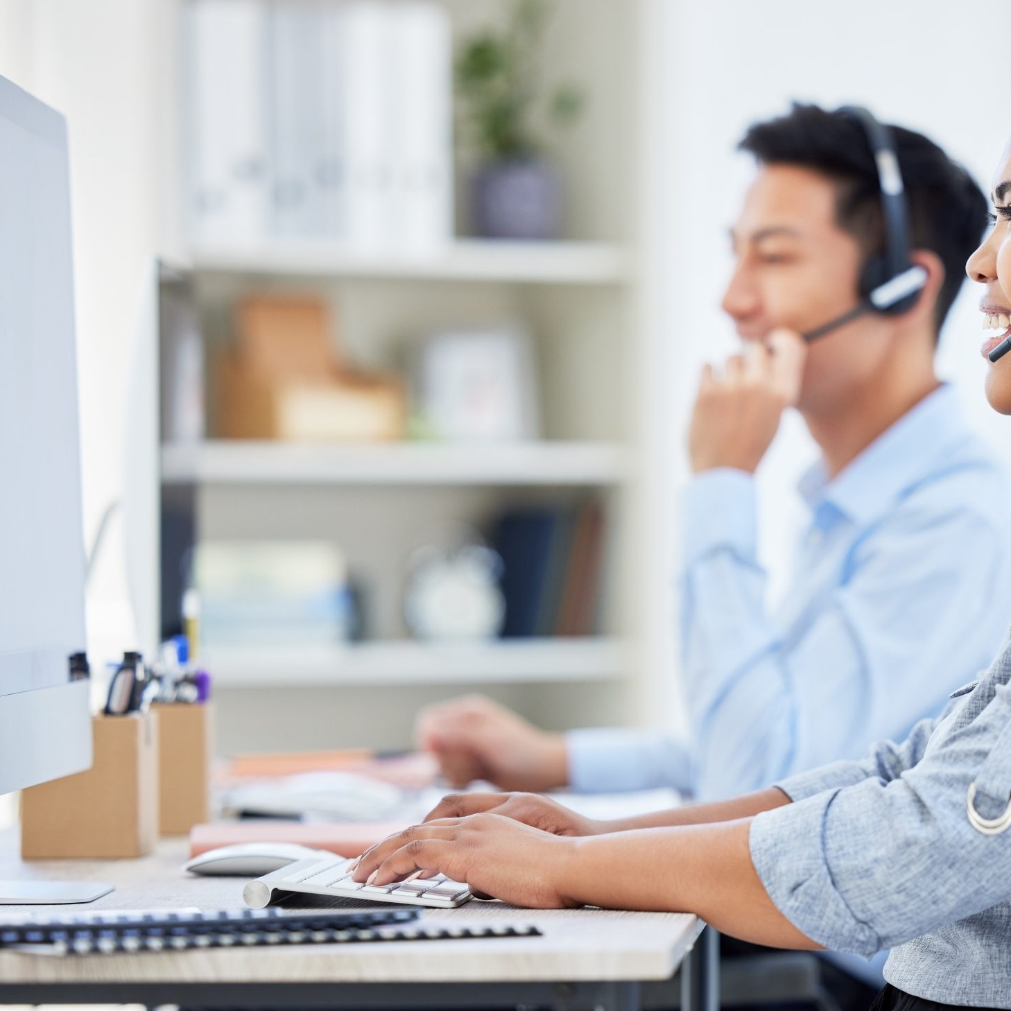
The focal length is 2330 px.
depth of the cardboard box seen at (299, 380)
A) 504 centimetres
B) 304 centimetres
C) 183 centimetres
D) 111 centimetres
B
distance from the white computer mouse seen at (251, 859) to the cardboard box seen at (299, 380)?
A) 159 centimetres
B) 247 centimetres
A
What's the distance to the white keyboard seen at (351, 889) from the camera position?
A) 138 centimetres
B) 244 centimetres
A
